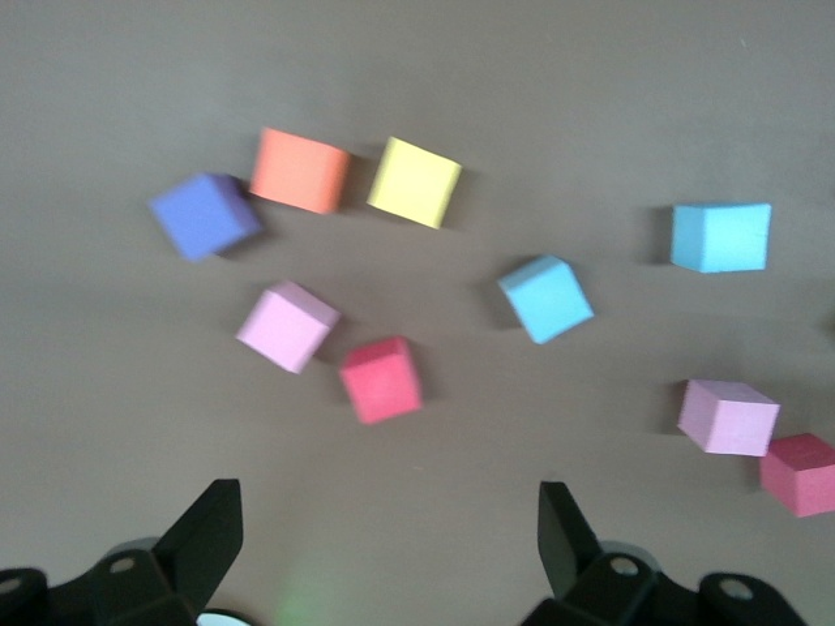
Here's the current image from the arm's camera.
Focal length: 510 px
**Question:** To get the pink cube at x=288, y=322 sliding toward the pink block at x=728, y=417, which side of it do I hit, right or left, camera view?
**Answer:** Left

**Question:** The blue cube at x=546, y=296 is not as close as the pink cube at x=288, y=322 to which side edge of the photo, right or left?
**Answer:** Left

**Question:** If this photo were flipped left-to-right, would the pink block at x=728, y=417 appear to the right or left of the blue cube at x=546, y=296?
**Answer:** Left

